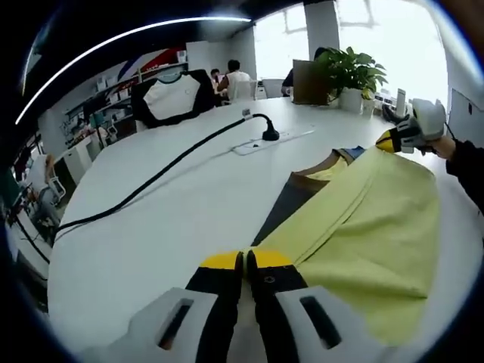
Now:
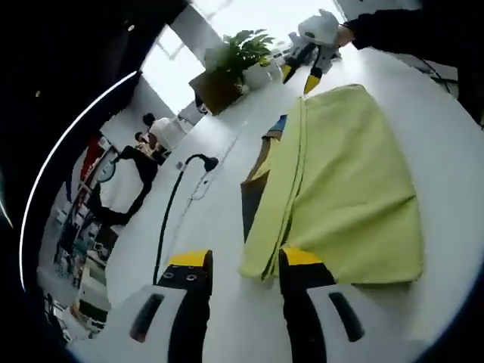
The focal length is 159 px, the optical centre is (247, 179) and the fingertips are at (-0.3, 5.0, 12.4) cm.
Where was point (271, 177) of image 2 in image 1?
[326, 189]
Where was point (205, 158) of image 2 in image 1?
[270, 126]
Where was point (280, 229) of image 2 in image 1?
[313, 245]
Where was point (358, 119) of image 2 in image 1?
[420, 199]
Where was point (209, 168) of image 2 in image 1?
[266, 137]
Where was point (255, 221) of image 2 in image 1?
[292, 218]
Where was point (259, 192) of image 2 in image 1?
[307, 193]
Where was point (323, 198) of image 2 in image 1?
[362, 242]
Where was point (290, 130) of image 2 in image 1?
[362, 164]
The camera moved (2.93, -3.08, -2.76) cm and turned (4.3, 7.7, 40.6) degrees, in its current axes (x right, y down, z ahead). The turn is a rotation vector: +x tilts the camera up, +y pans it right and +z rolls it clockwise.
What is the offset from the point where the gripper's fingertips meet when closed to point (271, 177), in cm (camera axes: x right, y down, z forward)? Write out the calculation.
Match in image 1: (326, 189)
Lens distortion: too large to triangulate
Estimated depth: about 21.5 cm
Right of the camera = (x - centre x) * depth / focal length = (271 - 247) * 21.5 / 159 = 3.2 cm
Down from the camera = (y - centre y) * depth / focal length = (177 - 179) * 21.5 / 159 = -0.3 cm
From the fingertips = (right, down, depth) - fingertips = (3.2, -0.3, 21.5) - (-0.3, 5.0, 12.4) = (3.5, -5.3, 9.1) cm
Between the fingers? no
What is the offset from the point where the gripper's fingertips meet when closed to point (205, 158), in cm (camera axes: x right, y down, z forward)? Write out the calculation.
Match in image 1: (270, 126)
Lens distortion: too large to triangulate
Estimated depth: about 35.1 cm
Right of the camera: about -9.6 cm
Down from the camera: about -4.8 cm
From the fingertips = (right, down, depth) - fingertips = (-9.6, -4.8, 35.1) - (-0.3, 5.0, 12.4) = (-9.3, -9.8, 22.7) cm
Between the fingers? no
